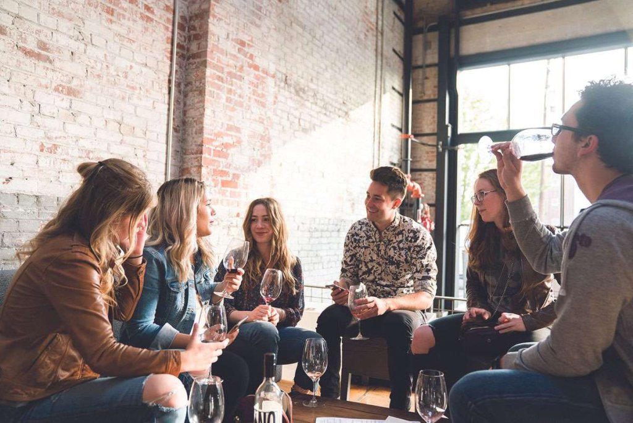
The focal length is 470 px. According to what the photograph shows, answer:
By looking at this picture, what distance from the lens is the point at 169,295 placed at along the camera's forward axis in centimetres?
216

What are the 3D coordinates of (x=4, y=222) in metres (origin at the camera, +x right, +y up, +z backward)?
(-1.63, -0.06, -2.43)

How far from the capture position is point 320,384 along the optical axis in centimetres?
254

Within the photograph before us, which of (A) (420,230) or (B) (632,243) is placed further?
(A) (420,230)

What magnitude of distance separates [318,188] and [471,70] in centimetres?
364

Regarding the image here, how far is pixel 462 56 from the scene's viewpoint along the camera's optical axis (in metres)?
7.05

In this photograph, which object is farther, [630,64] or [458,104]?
[458,104]

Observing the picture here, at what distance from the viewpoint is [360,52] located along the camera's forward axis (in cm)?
604

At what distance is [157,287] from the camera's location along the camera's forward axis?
209cm

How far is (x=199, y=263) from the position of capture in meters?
2.47

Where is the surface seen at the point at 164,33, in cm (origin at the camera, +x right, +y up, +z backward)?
(-108, 127, -332)

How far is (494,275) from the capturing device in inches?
95.0

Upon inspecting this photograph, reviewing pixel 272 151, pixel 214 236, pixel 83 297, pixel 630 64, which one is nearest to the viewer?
pixel 83 297

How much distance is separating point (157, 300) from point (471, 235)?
5.37 feet

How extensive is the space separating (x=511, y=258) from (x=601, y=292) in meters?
1.25

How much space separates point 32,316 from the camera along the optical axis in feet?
4.57

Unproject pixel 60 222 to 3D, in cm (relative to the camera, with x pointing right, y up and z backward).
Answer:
(-82, -3, -149)

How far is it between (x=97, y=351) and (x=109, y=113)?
6.52 feet

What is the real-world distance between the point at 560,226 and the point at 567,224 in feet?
0.30

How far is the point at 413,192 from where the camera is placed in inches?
249

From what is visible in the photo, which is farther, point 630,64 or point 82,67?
point 630,64

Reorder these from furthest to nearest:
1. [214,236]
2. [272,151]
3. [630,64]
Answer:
[630,64], [272,151], [214,236]

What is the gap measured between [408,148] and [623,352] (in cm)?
622
